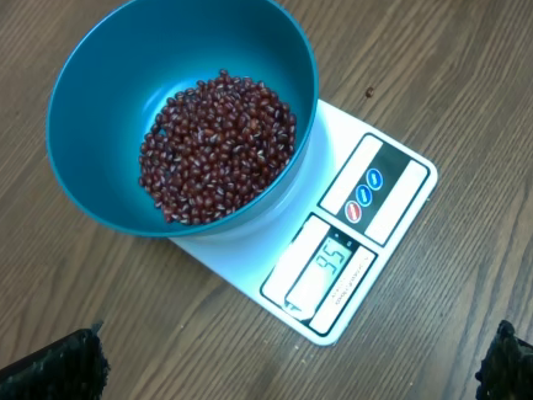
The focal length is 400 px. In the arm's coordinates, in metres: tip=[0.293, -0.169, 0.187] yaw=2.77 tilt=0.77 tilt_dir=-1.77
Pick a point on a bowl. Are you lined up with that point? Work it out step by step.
Bowl: pixel (182, 46)
Spot straight below the gripper: (344, 343)
Gap right in the picture ≈ -0.109 m
Gap up in the picture ≈ 0.204 m
Picture right, in the arm's axes = (cos(yaw), sin(yaw)) = (cos(2.77), sin(2.77)) = (-0.932, 0.363)
Picture up, in the arm's axes = (-sin(yaw), cos(yaw)) = (-0.363, -0.932)
Move = gap right * picture right + gap up * picture up = -0.109 * (-0.932, 0.363) + 0.204 * (-0.363, -0.932) = (0.028, -0.230) m
Target = tip + move = (0.293, -0.169) + (0.028, -0.230) = (0.321, -0.399) m
Length of the move = sqrt(0.028^2 + (-0.230)^2) = 0.232 m
Lined up (within 0.02 m)? 0.232 >= 0.02, so no
